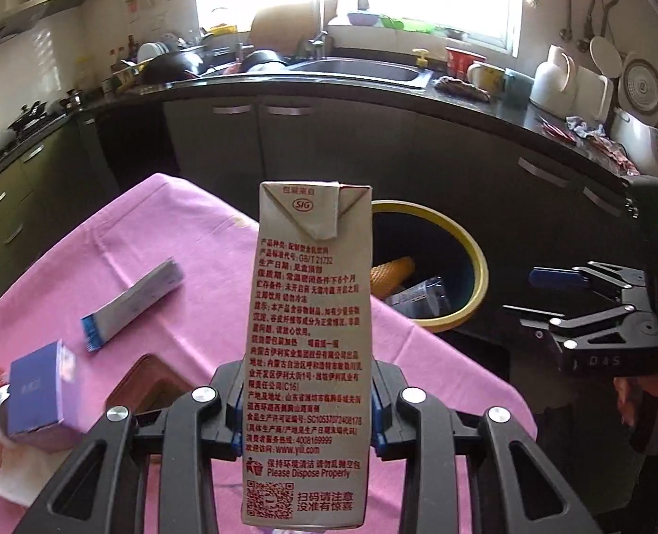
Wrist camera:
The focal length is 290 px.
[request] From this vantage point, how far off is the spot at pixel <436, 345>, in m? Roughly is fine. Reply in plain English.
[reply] The depth of the spot at pixel <436, 345> is 0.23 metres.
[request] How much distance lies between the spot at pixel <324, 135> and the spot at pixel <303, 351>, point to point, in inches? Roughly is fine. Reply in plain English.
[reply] The distance of the spot at pixel <324, 135> from the spot at pixel <303, 351> is about 26 inches.
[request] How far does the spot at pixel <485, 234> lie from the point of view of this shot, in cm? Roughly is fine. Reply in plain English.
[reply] The spot at pixel <485, 234> appears at a camera distance of 65 centimetres.
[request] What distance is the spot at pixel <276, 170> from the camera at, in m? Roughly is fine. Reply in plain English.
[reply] The depth of the spot at pixel <276, 170> is 0.78 metres.
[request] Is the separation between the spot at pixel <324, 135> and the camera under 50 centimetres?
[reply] No
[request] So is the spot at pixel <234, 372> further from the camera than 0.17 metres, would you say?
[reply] No
